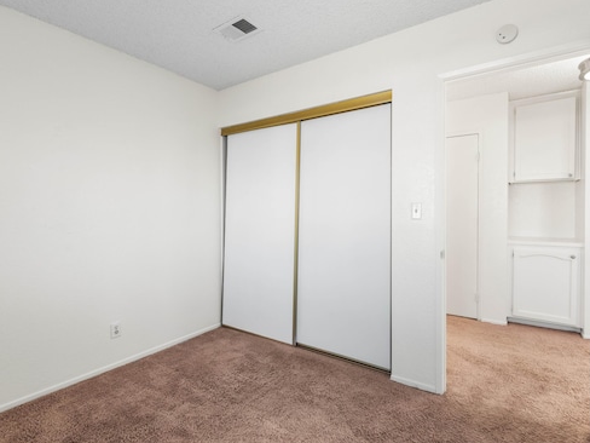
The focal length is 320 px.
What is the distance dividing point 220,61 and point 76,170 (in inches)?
55.2

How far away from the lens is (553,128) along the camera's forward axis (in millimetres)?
3428

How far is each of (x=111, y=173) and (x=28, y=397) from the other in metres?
1.57

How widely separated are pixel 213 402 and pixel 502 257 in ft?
10.3

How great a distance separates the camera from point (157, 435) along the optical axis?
5.85ft

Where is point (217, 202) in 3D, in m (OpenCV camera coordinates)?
(-0.81, -0.20, 3.41)

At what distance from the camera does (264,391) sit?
2192 mm

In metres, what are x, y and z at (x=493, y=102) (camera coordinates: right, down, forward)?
(2.16, -1.29, 3.45)

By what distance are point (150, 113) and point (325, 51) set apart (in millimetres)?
1552

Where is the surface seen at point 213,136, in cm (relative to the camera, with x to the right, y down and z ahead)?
(-84, -89, 335)

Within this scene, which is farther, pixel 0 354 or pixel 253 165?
pixel 253 165

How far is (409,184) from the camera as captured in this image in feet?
7.26

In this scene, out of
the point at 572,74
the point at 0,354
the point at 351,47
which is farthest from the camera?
the point at 572,74

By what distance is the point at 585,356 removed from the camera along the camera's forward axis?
265 centimetres

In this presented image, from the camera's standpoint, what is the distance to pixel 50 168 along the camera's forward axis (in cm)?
219

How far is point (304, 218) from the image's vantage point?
2839 mm

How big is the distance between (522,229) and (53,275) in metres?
4.61

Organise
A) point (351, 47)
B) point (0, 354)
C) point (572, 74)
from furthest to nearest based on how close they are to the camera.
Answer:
point (572, 74) > point (351, 47) > point (0, 354)

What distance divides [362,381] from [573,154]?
3210mm

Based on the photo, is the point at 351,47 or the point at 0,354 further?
the point at 351,47

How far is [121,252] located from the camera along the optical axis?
259 cm

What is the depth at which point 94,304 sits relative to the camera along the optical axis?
2434mm

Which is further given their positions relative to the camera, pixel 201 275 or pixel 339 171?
pixel 201 275
